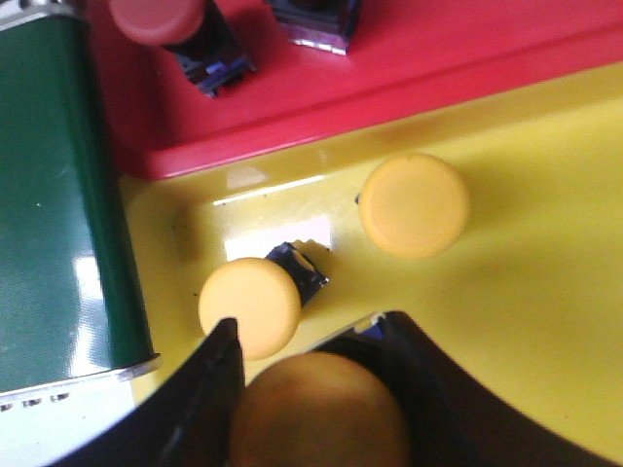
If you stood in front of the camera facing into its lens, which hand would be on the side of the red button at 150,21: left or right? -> right
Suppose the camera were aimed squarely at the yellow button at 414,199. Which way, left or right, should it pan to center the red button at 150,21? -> left
